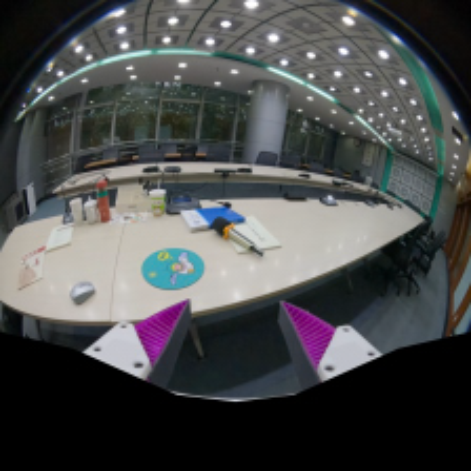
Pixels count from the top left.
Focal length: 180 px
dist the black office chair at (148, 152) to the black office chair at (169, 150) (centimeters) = 203
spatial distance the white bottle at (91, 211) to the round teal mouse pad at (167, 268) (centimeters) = 59
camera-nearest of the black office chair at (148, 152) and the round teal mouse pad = round teal mouse pad
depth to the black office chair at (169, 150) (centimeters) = 438
